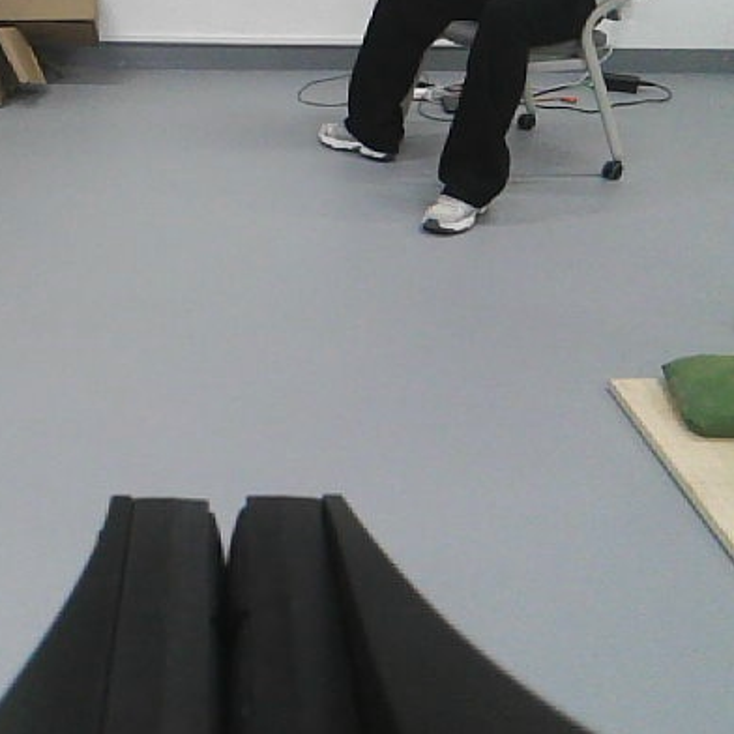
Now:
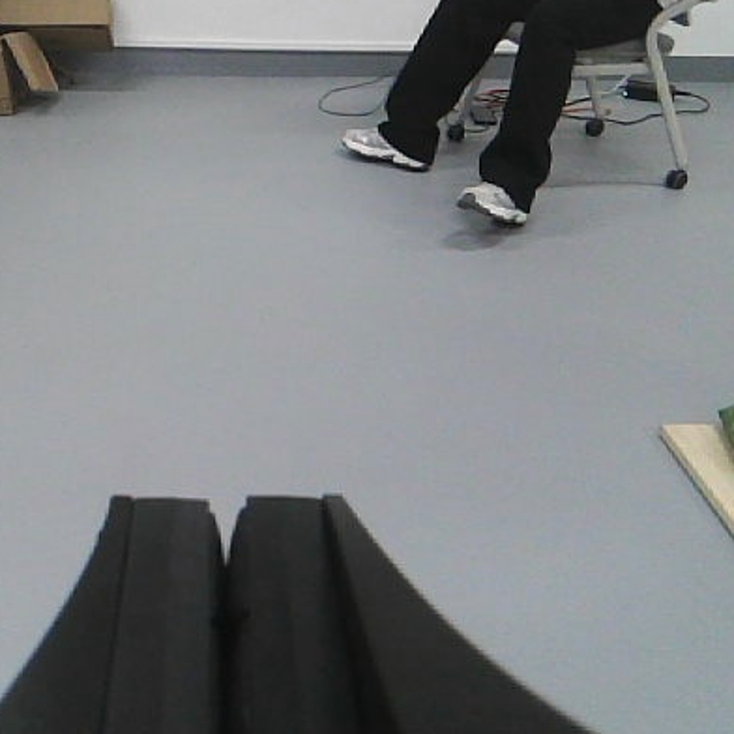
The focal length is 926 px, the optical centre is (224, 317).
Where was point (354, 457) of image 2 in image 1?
[326, 411]
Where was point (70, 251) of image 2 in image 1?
[59, 231]
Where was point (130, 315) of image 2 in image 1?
[116, 288]
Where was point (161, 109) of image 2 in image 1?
[146, 101]
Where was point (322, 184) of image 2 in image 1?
[300, 169]
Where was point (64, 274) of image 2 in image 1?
[54, 252]
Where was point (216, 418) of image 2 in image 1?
[197, 378]
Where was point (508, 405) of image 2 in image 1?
[469, 364]
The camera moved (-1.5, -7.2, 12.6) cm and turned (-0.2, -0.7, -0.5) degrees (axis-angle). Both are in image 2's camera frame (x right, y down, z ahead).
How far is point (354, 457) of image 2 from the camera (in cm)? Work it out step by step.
Match in image 1: (326, 411)
Lens distortion: small
Without the rotation = (326, 411) rotated by (0.2, 0.7, 0.5) degrees = (337, 409)
Disparity in y = 409 - 457 = -48 px
Pixels from centre = 409 - 317 = 92 px
Depth = (focal length × move down - pixels from centre × move ahead) / disparity = (926 × (-7.2) - 92 × 12.6) / (-48) = (-6667.2 - 1159.2) / (-48) = -7826.4 / (-48) = 163.0 cm
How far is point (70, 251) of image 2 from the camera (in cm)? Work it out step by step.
Match in image 1: (59, 231)
Lens distortion: small
Without the rotation = (59, 231) rotated by (0.2, 0.7, 0.5) degrees = (71, 227)
Disparity in y = 227 - 251 = -24 px
Pixels from centre = 227 - 317 = -90 px
Depth = (focal length × move down - pixels from centre × move ahead) / disparity = (926 × (-7.2) - (-90) × 12.6) / (-24) = (-6667.2 - (-1134)) / (-24) = -5533.2 / (-24) = 230.5 cm
